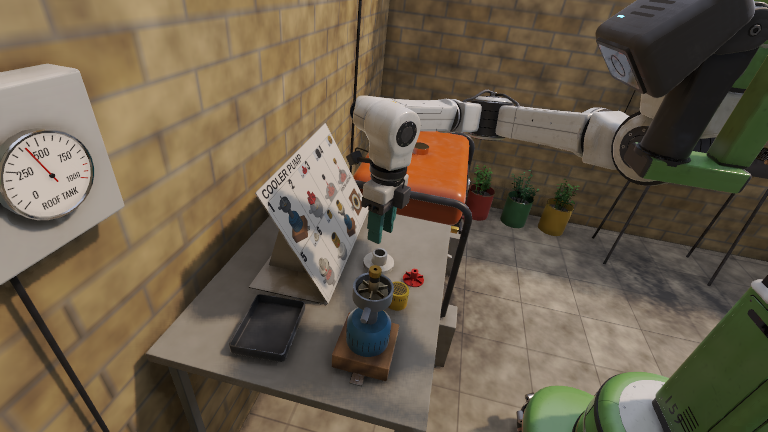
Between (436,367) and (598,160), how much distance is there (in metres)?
1.215

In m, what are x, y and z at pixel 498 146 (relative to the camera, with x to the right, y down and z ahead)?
(0.775, -0.470, 2.514)

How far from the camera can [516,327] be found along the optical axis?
1.816 m

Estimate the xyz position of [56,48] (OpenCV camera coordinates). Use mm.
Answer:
(-412, -211, 467)

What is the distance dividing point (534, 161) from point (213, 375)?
2.357 m

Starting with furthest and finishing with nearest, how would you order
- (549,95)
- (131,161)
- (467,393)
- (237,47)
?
(549,95)
(467,393)
(237,47)
(131,161)

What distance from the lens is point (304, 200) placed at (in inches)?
33.93

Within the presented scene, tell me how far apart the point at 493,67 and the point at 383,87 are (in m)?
0.704

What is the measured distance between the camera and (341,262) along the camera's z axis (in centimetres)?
94.3

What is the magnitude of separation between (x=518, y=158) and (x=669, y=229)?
115.8 centimetres

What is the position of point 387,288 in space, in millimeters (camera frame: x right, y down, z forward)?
(6, 132, 676)

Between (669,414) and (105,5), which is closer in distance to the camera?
(105,5)

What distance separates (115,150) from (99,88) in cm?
9.4

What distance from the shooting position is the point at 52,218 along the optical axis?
43.9 centimetres

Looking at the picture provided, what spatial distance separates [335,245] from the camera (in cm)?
93.8

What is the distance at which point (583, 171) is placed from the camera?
8.131 feet

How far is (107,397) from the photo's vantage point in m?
0.668

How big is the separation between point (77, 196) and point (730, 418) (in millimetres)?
1203

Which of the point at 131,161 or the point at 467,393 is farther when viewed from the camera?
the point at 467,393

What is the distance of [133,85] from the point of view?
0.588 meters

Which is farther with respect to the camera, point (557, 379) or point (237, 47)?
point (557, 379)

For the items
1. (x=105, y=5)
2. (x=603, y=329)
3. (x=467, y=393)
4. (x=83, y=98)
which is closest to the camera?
(x=83, y=98)

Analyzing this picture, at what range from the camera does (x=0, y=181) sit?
0.380 m
